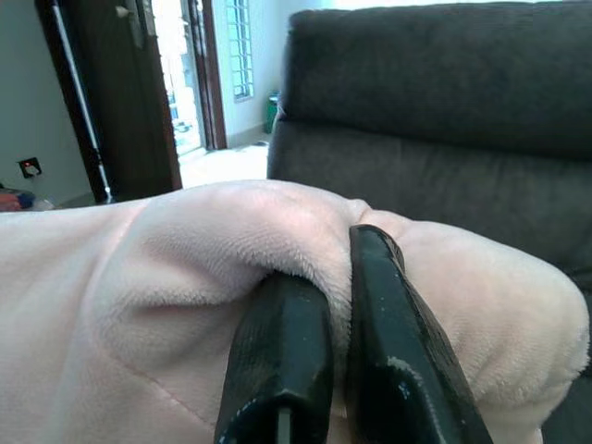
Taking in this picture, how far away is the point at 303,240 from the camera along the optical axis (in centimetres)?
6.9

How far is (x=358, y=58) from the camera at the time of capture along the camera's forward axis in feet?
1.947

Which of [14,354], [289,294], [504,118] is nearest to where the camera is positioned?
[289,294]

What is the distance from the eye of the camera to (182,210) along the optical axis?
8.0cm

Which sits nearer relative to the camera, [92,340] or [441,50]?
[92,340]

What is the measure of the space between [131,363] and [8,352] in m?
0.038

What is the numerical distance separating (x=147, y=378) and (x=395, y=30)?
2.002ft

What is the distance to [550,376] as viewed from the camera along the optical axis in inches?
3.15

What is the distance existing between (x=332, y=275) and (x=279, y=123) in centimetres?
68.4

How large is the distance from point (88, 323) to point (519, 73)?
1.922 ft

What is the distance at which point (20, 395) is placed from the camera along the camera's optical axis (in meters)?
0.086

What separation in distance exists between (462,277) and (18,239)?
0.126 meters

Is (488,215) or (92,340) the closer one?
(92,340)

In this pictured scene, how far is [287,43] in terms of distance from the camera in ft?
2.241

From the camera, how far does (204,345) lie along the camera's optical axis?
2.99 inches

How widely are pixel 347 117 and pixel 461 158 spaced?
0.195 metres

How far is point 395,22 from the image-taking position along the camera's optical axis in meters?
0.568

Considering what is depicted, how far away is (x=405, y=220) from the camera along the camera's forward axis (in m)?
0.119

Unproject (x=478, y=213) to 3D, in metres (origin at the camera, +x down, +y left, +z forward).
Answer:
(-0.007, -0.272, 0.557)

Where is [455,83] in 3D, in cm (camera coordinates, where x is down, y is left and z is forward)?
(-19.2, -22.8, 53.5)

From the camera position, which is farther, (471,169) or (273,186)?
(471,169)

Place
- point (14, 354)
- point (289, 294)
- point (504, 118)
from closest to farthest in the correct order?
1. point (289, 294)
2. point (14, 354)
3. point (504, 118)

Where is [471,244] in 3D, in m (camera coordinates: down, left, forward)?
(0.007, -0.046, 0.098)
